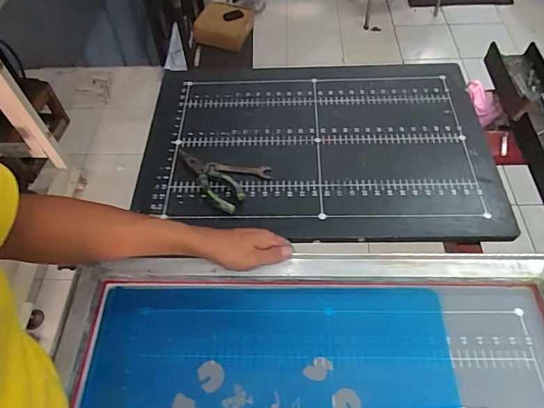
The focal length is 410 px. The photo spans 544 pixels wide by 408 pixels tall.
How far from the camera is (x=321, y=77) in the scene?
828 millimetres

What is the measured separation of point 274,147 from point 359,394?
1.382 ft

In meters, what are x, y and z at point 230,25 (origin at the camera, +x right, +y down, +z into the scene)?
(-0.258, -1.104, 2.528)

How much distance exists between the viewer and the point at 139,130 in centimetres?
208.1

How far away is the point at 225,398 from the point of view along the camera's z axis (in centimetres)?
49.7

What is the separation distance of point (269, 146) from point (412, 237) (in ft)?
0.96

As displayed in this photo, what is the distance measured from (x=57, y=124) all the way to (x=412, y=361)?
7.080 feet

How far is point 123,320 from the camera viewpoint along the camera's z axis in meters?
0.56

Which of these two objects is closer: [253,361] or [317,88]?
[253,361]

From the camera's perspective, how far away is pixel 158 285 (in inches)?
23.01

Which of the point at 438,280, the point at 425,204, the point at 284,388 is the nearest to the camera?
the point at 284,388

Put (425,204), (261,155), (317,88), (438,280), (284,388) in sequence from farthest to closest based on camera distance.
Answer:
(317,88)
(261,155)
(425,204)
(438,280)
(284,388)

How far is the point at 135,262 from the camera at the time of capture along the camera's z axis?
578 mm

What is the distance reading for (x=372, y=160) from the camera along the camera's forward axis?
69.5 centimetres

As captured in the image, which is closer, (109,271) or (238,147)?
(109,271)

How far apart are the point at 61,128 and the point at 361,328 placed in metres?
2.10

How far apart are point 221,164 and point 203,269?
0.21 metres

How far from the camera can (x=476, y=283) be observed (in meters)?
0.56

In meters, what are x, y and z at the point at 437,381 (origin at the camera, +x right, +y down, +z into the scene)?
(0.201, 0.216, 0.499)

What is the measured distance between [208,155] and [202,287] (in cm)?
25.1

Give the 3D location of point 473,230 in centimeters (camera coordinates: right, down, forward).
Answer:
(30.3, 4.0, 61.7)

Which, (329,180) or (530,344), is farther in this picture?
(329,180)

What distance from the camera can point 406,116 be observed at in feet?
2.47
